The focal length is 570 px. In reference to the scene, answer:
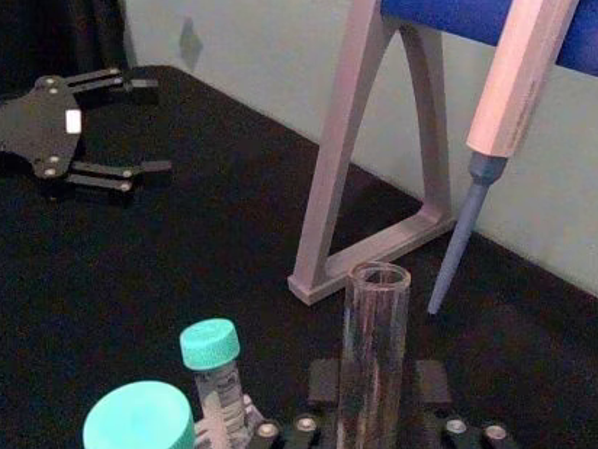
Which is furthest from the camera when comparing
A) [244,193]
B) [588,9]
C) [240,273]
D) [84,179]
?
[244,193]

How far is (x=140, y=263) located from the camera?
472mm

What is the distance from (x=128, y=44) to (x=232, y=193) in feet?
1.833

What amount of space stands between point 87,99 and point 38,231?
6.56 inches

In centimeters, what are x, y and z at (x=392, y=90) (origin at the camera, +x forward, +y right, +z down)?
(53.0, 8.8, -12.6)

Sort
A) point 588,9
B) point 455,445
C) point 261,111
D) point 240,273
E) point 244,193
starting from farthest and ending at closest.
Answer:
point 261,111
point 244,193
point 240,273
point 588,9
point 455,445

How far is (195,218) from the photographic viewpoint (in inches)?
20.70

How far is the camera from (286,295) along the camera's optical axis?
1.433 feet

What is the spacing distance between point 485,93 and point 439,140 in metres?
0.188

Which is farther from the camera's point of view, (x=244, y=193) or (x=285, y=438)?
(x=244, y=193)

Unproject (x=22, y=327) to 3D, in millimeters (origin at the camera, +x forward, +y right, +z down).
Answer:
(415, -190, 71)

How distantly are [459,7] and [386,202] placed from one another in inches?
10.45

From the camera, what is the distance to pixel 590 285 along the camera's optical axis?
1.400ft

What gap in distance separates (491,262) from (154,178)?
271 mm

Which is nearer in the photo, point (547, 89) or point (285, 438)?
point (285, 438)

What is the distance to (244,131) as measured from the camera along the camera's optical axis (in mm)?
678

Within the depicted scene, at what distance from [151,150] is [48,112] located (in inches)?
10.79

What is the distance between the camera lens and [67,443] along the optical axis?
33.4 cm

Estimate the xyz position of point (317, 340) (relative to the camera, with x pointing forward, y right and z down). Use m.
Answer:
(0.397, 0.013, 0.079)

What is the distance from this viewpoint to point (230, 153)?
63.3cm

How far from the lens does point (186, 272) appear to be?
1.514 feet

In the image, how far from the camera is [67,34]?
3.074ft
